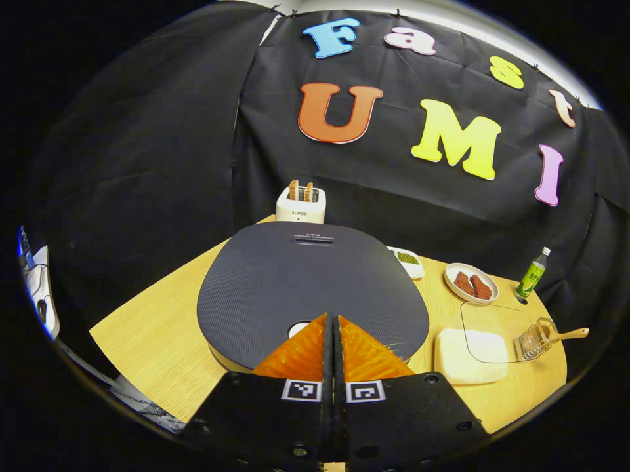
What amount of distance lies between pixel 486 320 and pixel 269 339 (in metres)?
0.528

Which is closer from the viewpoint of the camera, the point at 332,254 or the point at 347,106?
the point at 332,254

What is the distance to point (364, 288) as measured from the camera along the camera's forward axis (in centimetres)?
17.5

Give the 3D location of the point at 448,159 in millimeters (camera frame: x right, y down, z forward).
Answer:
(458, -311, 578)

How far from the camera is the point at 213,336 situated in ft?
0.381

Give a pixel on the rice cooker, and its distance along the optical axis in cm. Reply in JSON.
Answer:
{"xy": [313, 288], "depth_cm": 16.9}

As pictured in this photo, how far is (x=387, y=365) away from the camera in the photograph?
77 mm

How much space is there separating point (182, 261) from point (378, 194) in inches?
34.59

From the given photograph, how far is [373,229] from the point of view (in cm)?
76.6

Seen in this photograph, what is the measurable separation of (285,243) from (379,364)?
17.0cm

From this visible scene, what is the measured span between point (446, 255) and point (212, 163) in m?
1.023

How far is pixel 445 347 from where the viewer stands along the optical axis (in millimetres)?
263

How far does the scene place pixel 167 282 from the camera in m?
0.382

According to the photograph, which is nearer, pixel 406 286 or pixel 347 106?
pixel 406 286

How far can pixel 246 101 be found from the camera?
65.0 cm

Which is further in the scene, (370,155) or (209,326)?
(370,155)

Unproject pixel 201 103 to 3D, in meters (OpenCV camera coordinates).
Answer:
(-0.446, -0.553, 0.543)

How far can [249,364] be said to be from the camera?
0.102 m
